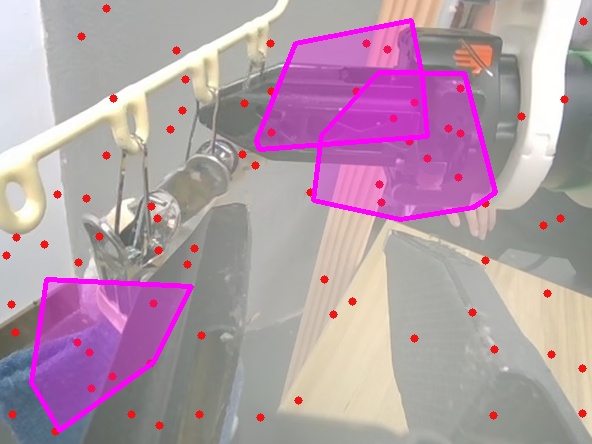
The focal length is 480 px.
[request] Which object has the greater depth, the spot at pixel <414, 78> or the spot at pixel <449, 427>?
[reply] That would be the spot at pixel <414, 78>.
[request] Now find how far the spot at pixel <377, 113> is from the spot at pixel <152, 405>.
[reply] Straight line: 109mm.
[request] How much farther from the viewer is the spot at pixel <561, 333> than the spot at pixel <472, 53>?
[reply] 262mm behind.
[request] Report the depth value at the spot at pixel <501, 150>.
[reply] 150mm or so.
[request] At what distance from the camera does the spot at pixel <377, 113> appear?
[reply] Estimated at 141mm.
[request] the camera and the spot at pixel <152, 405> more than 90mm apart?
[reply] no
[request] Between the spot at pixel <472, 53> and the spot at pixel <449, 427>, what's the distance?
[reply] About 111mm apart.
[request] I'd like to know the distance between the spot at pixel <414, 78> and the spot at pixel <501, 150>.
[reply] 35mm
